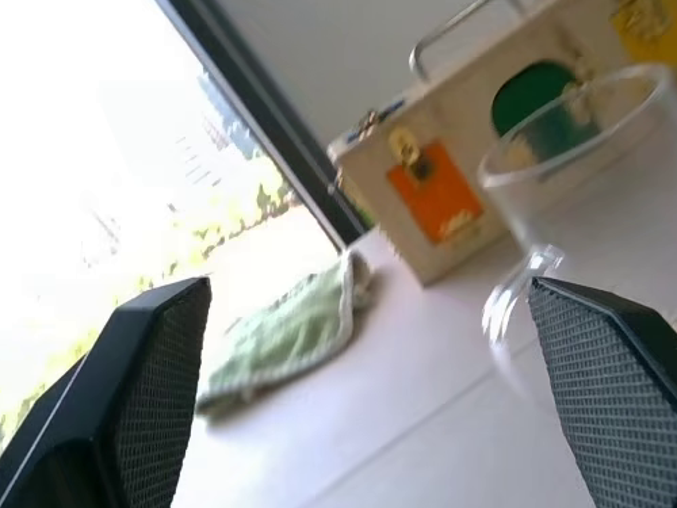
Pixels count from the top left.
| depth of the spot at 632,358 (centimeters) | 7.2 |
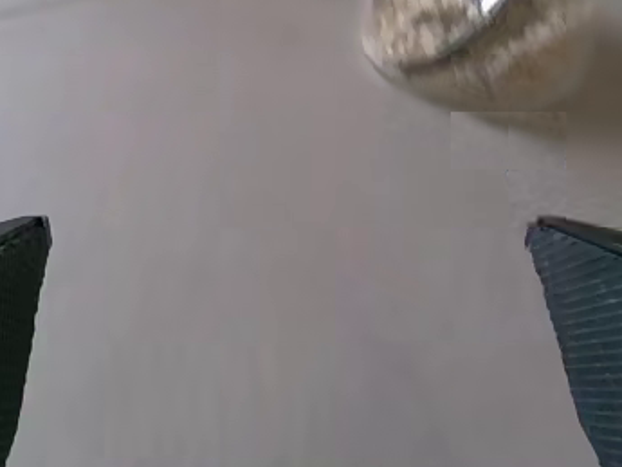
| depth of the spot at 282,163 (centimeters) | 18.8 |
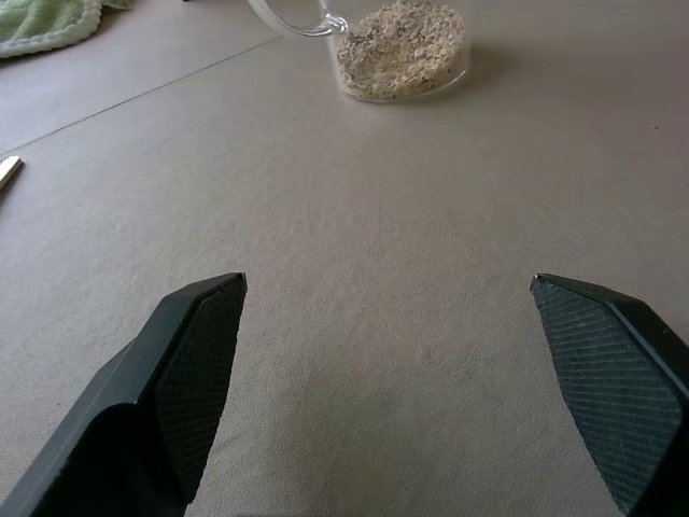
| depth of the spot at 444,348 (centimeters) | 11.3 |
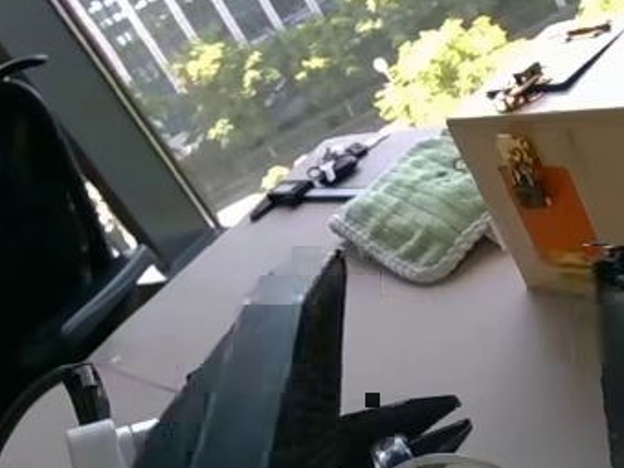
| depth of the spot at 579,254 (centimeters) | 40.3 |
